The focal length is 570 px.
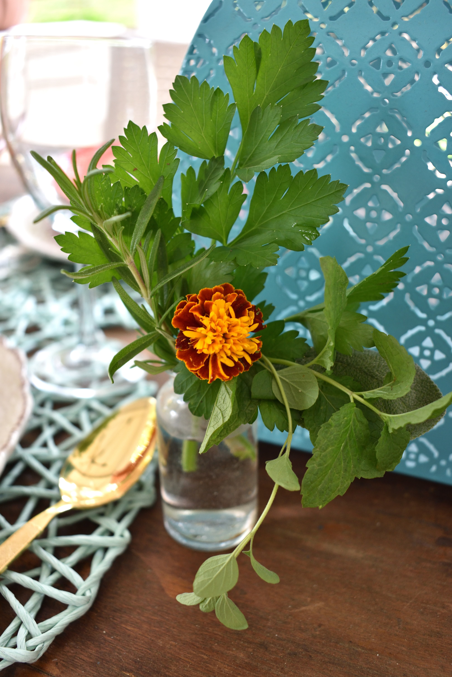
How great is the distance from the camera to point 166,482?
33 cm

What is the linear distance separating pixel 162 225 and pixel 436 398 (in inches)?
6.2

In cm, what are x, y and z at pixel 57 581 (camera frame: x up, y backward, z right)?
(-13, -30, -9)

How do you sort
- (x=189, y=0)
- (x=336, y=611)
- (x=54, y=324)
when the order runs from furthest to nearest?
(x=189, y=0)
(x=54, y=324)
(x=336, y=611)

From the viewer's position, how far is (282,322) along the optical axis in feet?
0.92

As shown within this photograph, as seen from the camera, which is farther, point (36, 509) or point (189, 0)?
point (189, 0)

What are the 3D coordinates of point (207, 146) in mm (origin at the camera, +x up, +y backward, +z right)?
(91, -267, -9)

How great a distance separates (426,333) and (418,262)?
43 mm

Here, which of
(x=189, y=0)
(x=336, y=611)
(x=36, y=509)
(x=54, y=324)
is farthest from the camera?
(x=189, y=0)

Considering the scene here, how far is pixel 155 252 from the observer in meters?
0.26

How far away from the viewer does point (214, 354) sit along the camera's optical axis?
0.77 feet

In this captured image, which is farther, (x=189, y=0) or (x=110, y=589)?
(x=189, y=0)

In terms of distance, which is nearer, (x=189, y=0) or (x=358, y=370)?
(x=358, y=370)

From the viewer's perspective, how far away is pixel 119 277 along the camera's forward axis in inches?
10.6

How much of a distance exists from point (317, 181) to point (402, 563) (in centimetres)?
22

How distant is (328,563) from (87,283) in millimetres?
222

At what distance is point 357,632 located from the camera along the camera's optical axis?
10.9 inches

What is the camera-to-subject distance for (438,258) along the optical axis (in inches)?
12.4

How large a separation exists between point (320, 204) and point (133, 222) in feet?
0.28

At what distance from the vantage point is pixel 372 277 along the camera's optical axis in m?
0.27

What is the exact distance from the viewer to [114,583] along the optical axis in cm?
31

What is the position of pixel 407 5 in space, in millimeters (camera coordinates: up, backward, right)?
(167, -283, 91)

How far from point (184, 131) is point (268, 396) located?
0.42ft
